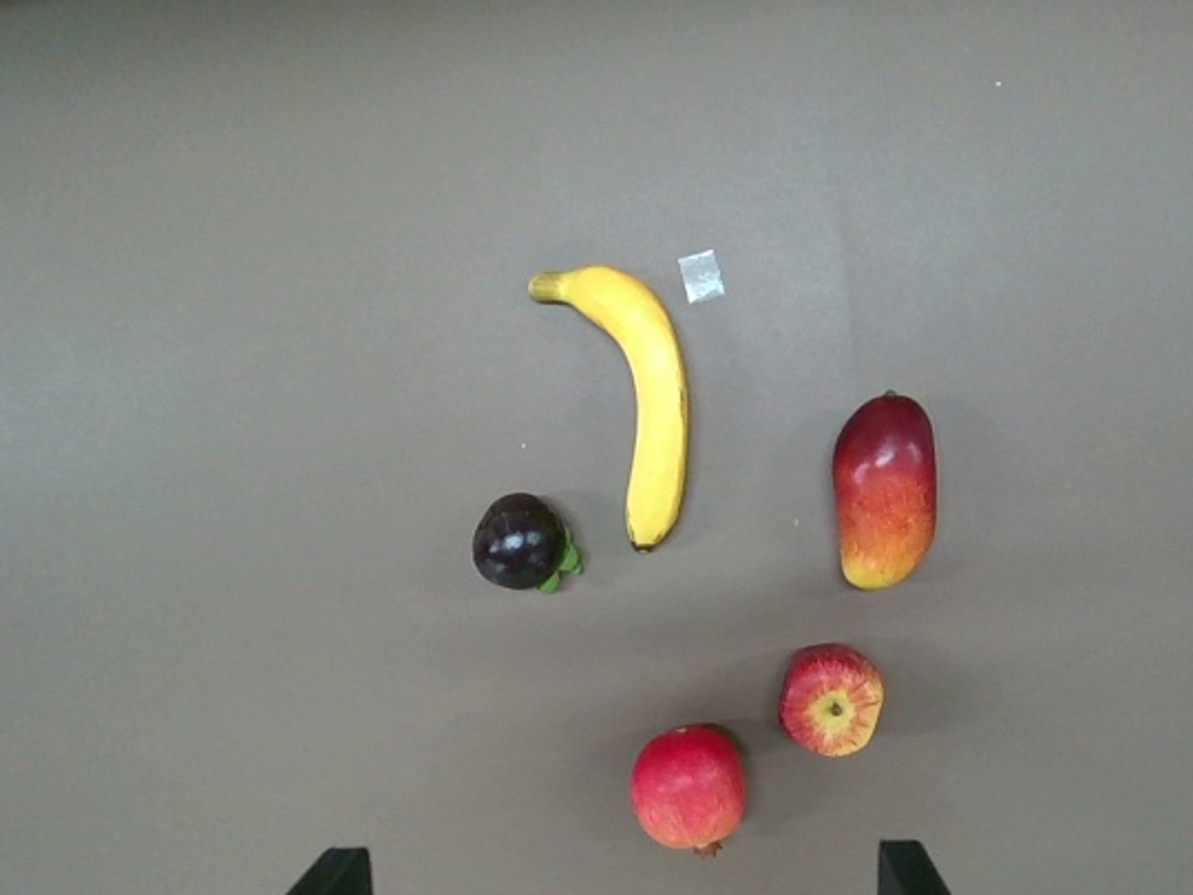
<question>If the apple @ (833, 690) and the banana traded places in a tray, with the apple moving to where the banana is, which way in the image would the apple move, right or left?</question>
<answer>left</answer>
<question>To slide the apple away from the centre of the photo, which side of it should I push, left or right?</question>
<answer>left</answer>
